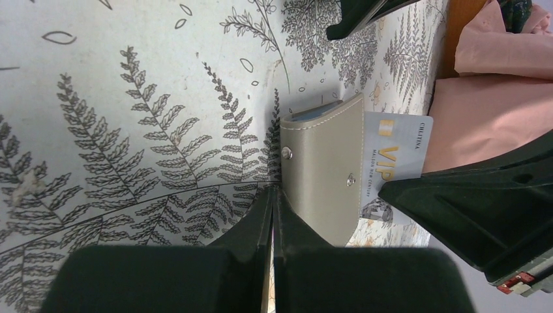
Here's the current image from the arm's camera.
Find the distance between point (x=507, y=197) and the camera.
17.0 centimetres

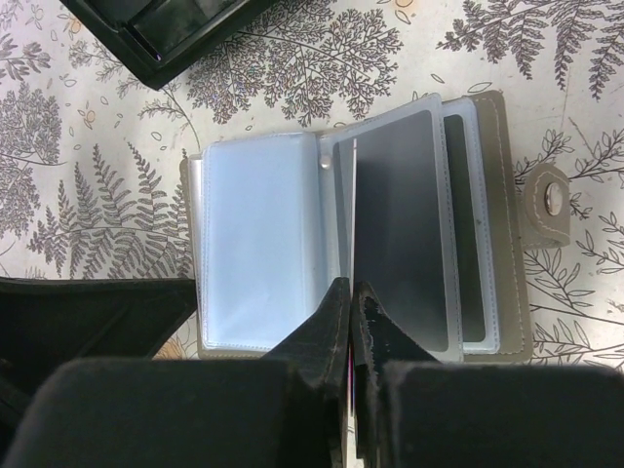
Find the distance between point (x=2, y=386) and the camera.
15.7 centimetres

